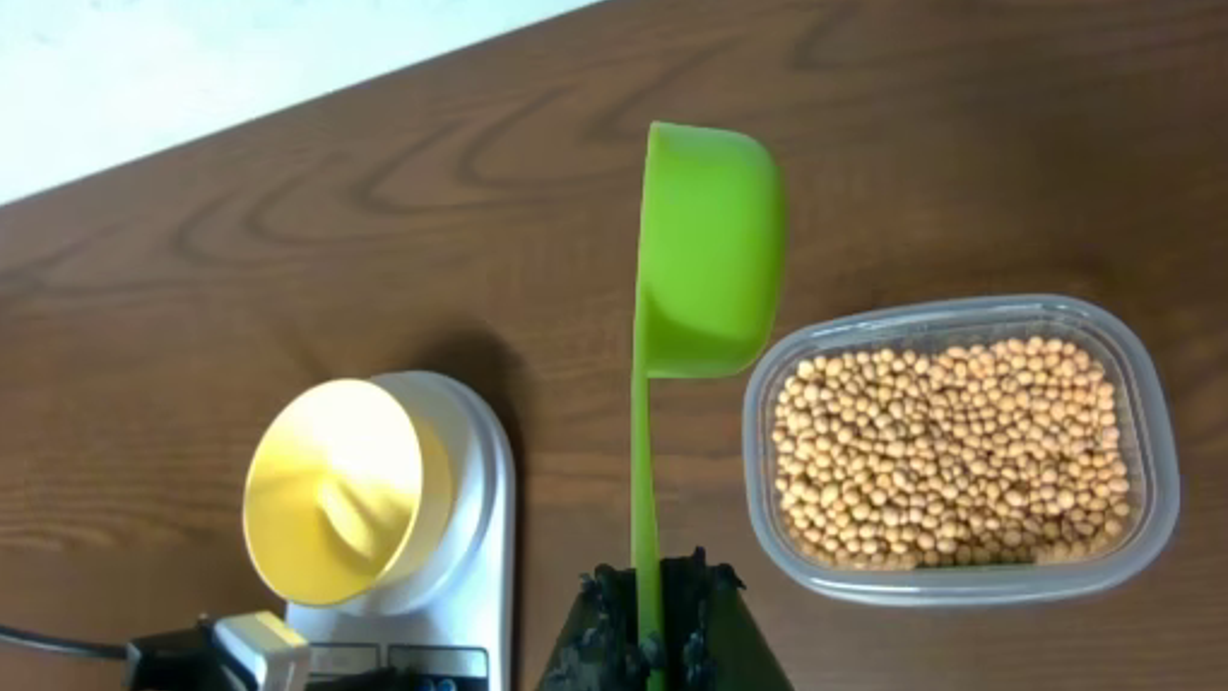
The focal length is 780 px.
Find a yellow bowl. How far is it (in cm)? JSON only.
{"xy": [347, 485], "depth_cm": 45.6}
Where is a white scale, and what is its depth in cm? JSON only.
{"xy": [429, 624], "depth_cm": 43.5}
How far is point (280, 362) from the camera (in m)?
0.570
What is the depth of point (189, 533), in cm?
55.7
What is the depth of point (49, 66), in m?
0.595
